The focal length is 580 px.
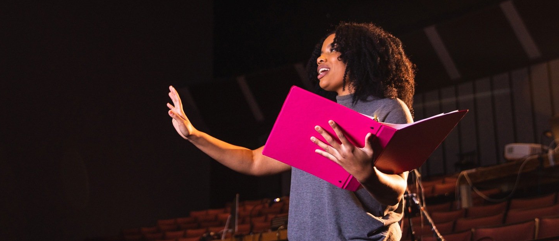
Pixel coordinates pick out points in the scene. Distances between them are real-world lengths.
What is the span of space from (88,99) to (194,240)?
3438mm

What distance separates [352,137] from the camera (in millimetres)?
1035

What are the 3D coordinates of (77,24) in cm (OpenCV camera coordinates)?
(-288, -136, 817)

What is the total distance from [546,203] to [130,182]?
6329 millimetres

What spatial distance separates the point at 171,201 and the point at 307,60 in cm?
316

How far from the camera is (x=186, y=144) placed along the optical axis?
981 centimetres

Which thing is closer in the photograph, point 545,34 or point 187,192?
point 545,34

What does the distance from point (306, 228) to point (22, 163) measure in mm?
6724

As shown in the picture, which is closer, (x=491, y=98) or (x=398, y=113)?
(x=398, y=113)

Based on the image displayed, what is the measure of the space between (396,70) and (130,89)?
8.10m

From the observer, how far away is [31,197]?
7134 mm

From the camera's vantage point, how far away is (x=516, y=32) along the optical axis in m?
7.72

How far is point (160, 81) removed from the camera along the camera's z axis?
375 inches

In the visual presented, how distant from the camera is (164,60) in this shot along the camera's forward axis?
9.64 meters

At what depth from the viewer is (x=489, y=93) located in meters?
8.59

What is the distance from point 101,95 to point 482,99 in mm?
5564

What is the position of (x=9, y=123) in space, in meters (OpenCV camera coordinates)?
(-3.28, 0.04, 6.95)

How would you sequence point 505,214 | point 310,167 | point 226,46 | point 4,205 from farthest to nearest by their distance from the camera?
point 226,46
point 4,205
point 505,214
point 310,167

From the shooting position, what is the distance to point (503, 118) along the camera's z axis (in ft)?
27.5

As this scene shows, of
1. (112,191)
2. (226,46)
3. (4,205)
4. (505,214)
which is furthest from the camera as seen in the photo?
(226,46)

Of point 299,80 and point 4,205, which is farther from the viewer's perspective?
point 299,80

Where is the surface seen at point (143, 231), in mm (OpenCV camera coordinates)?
(-1769, 1442, 7539)

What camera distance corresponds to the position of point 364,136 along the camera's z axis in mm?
1023
